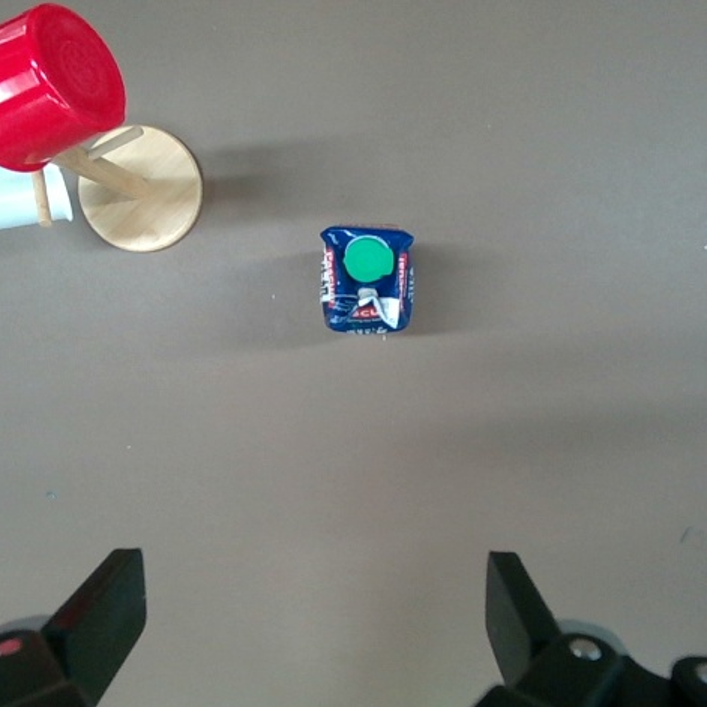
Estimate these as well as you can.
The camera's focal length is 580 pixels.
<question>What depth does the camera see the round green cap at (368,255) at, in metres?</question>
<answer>It's about 0.415 metres away.</answer>
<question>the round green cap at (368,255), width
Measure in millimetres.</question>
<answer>I'd estimate 35 millimetres.</answer>
